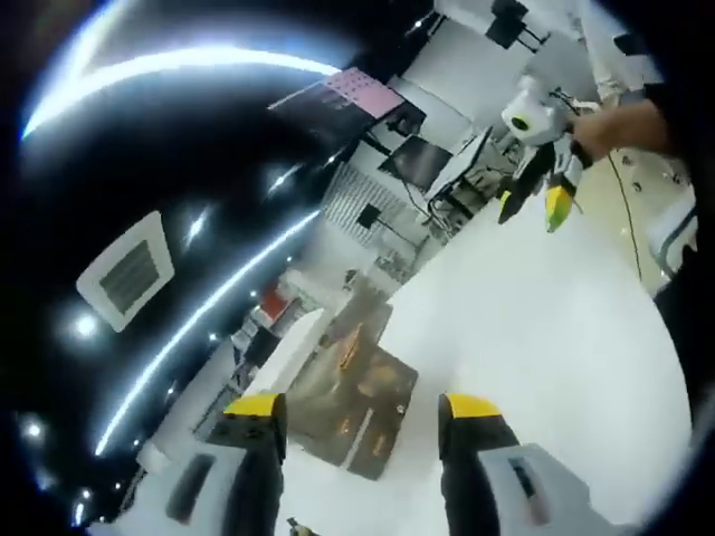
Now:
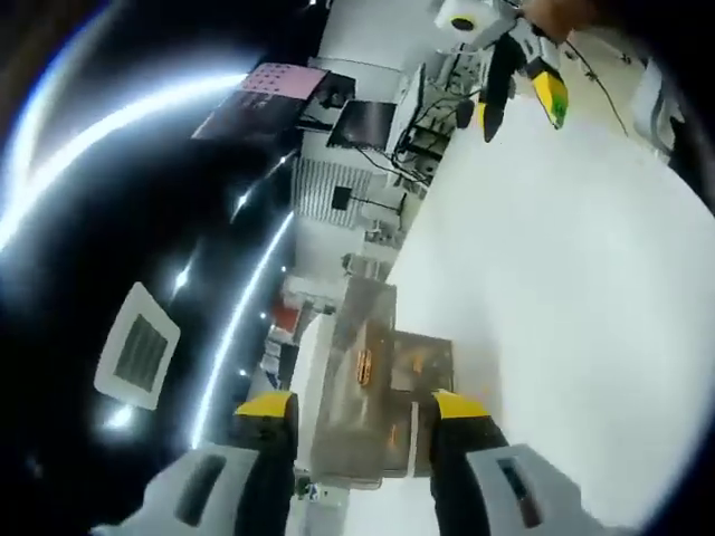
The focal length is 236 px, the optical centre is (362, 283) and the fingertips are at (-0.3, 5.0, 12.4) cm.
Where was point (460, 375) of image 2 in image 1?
[416, 403]
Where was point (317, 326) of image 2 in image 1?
[315, 318]
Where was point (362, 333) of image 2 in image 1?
[354, 332]
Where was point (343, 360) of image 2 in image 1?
[329, 349]
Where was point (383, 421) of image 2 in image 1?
[344, 412]
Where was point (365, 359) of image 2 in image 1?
[351, 351]
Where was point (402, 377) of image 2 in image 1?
[368, 385]
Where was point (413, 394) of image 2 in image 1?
[373, 401]
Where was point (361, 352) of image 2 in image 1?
[349, 345]
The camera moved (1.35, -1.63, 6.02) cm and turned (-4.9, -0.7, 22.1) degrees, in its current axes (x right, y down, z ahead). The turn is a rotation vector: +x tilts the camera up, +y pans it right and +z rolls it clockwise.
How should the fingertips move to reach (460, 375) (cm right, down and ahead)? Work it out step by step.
In image 1: (416, 403)
Lens distortion: large, but it has little effect on this depth
Corrected for the turn = (416, 403) rotated by (4.9, 0.7, -22.1) degrees = (453, 351)
Parallax in y = 351 - 375 = -24 px
Pixels from centre = 351 - 283 = 68 px
Depth = (focal length · move down - pixels from centre · move ahead) / parallax = (236 · (-1.63) - 68 · 6.02) / (-24) = (-384.68 - 409.36) / (-24) = -794.04 / (-24) = 33.1 cm
Right of the camera ≈ 15.7 cm
Down from the camera ≈ 14.7 cm
From the fingertips = (right, down, depth) - fingertips = (15.7, 14.7, 33.1) - (-0.3, 5.0, 12.4) = (16.0, 9.7, 20.7) cm
Would the fingertips close on that exact spot? no
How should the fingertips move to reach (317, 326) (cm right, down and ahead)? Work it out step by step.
In image 1: (315, 318)
Lens distortion: small
Corrected for the turn = (315, 318) rotated by (4.9, 0.7, -22.1) degrees = (331, 312)
Parallax in x = 331 - 317 = 14 px
Pixels from centre = 331 - 362 = -31 px
Depth = (focal length · move right - pixels from centre · move ahead) / parallax = (236 · 1.35 - (-31) · 6.02) / 14 = (318.6 - (-186.62)) / 14 = 505.22 / 14 = 36.1 cm
Right of the camera ≈ -6.9 cm
Down from the camera ≈ 6.8 cm
From the fingertips = (right, down, depth) - fingertips = (-6.9, 6.8, 36.1) - (-0.3, 5.0, 12.4) = (-6.6, 1.8, 23.7) cm
Would the fingertips close on that exact spot? no
